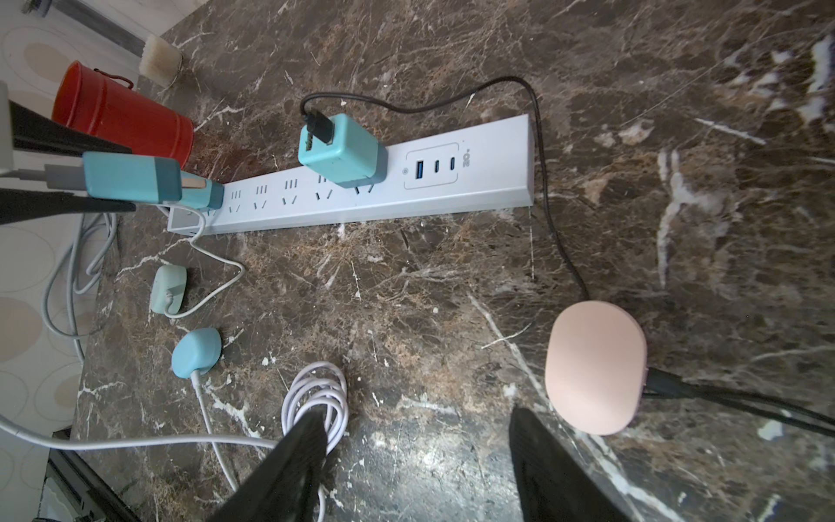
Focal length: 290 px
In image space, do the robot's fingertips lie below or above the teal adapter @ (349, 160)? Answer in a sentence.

In the picture, the robot's fingertips are below the teal adapter @ (349, 160).

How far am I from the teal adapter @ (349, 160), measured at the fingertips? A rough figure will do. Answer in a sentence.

The Euclidean distance from the gripper fingertips to the teal adapter @ (349, 160) is 14 centimetres.

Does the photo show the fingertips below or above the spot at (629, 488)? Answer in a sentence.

In the photo, the fingertips are above the spot at (629, 488).

